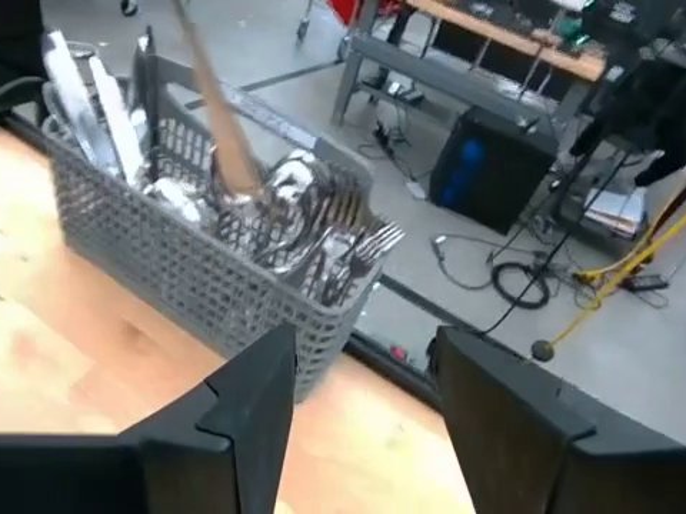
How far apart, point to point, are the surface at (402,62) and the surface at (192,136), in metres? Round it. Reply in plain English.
Straight-line distance, the surface at (402,62) to the surface at (192,136): 2.36 m.

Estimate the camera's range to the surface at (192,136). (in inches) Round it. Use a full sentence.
Seen from the camera, the surface at (192,136) lies at a depth of 16 in.

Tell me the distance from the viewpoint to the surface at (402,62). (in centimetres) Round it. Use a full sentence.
The surface at (402,62) is at a depth of 252 cm.

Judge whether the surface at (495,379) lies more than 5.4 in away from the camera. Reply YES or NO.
NO

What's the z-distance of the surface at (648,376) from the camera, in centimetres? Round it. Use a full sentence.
The z-distance from the camera to the surface at (648,376) is 189 cm.

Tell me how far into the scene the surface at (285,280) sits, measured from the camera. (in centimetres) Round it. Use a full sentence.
Looking through the camera, the surface at (285,280) is about 35 cm away.

